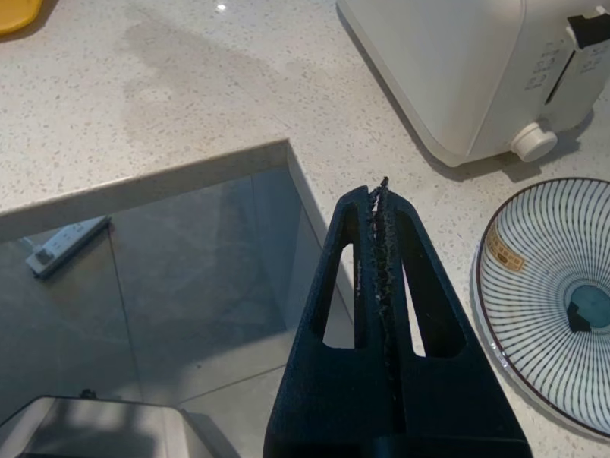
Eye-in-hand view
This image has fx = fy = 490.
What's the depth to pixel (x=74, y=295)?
~1.181 metres
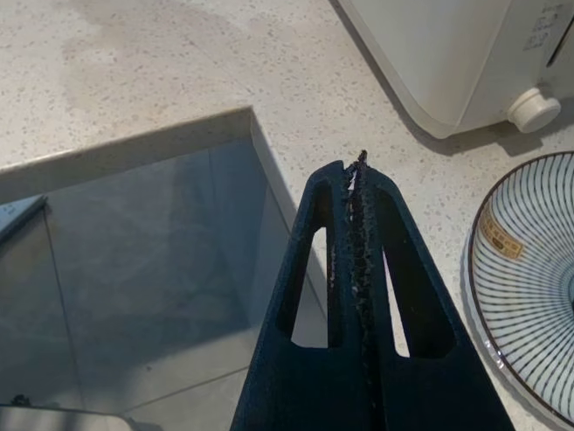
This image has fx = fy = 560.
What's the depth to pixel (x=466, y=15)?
~0.294 metres
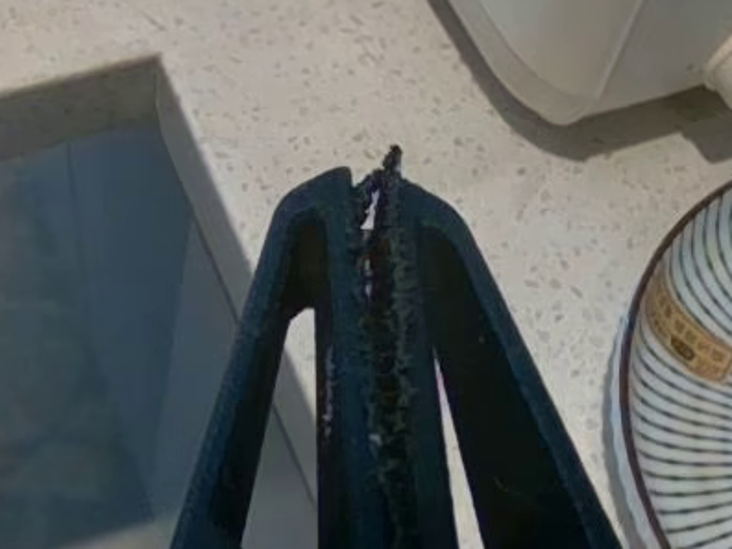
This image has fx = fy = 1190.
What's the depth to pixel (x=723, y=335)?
~0.375 metres
